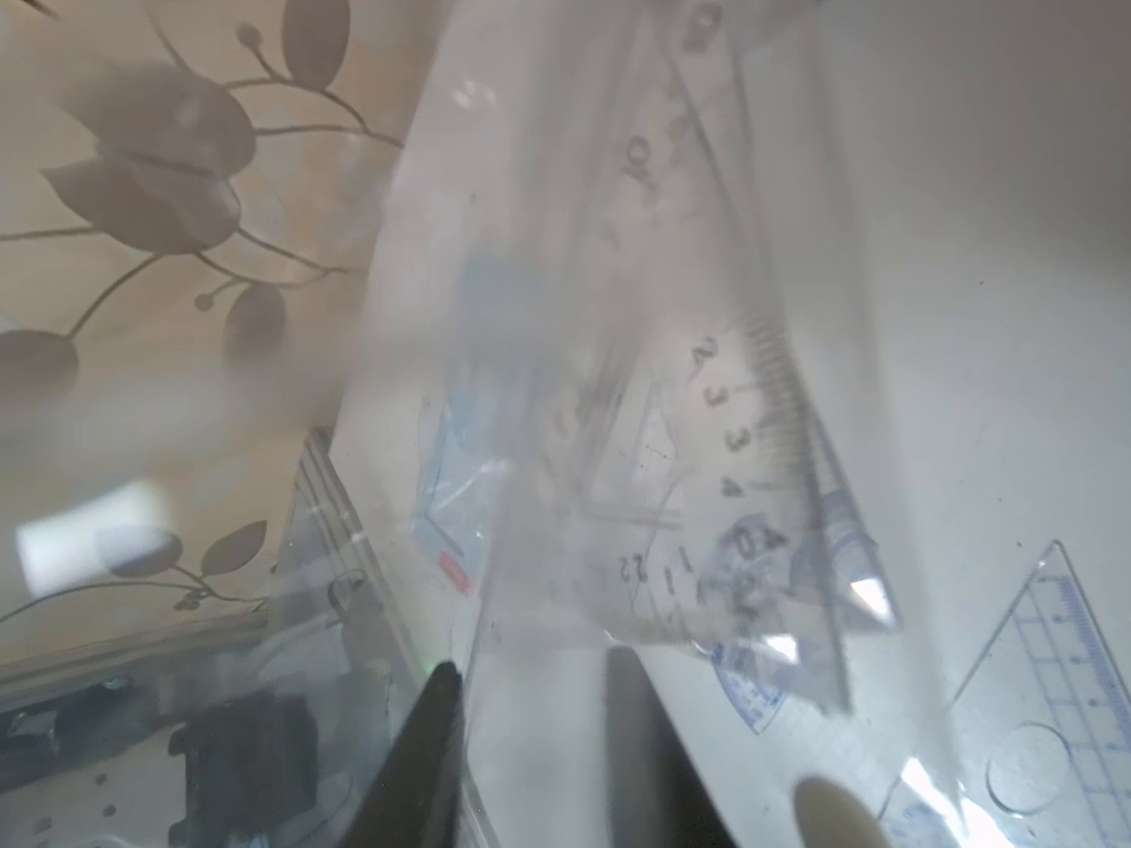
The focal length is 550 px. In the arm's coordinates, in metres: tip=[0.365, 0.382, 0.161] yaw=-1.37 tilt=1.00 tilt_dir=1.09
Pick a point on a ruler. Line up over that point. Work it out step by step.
Ruler: pixel (1063, 775)
Going straight down, the gripper lands at: (861, 565)
Offset right in the image ≈ 0.048 m
Offset up in the image ≈ -0.044 m
Image right, in the arm's axes = (cos(yaw), sin(yaw)) = (cos(-1.37), sin(-1.37)) = (0.199, -0.980)
Image up, in the arm's axes = (-sin(yaw), cos(yaw)) = (0.980, 0.199)
Move = offset right × image right + offset up × image up = 0.048 × (0.199, -0.980) + (-0.044) × (0.980, 0.199) = (-0.034, -0.056) m
Target = tip + move = (0.365, 0.382) + (-0.034, -0.056) = (0.331, 0.326) m
Length of the move = √((-0.034)² + (-0.056)²) = 0.066 m
Lined up already (within 0.02 m)? 0.066 ≥ 0.02, so no
